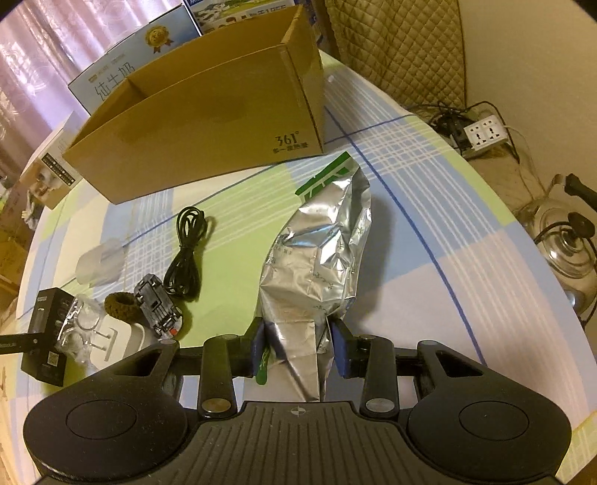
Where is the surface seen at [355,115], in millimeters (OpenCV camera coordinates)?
(69, -173, 304)

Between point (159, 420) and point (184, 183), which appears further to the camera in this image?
point (184, 183)

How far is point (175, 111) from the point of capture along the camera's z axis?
0.227 meters

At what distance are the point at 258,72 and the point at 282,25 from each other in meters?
0.211

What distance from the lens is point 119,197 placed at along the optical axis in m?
0.354

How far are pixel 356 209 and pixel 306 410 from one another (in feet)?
0.367

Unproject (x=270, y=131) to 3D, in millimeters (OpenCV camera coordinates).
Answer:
(-27, -124, 255)

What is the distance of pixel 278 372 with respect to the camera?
4.80 inches

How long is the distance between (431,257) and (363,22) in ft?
2.004

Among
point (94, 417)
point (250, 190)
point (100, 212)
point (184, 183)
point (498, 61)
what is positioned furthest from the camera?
point (498, 61)

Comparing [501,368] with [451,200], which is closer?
[501,368]

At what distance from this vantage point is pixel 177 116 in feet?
0.764

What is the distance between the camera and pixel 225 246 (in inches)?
10.28

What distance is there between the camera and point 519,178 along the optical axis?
0.536m

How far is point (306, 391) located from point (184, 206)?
0.271 meters

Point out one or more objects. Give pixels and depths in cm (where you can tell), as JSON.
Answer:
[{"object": "crinkled silver foil pouch", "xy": [320, 257], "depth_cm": 13.3}, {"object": "brown ring", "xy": [121, 305]}, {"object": "open cardboard box", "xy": [209, 123], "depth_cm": 24.5}, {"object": "coiled black cable", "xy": [188, 254]}, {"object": "small toy car", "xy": [159, 302], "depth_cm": 22.5}]

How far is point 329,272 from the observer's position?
0.426 feet

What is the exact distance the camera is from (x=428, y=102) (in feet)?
2.227
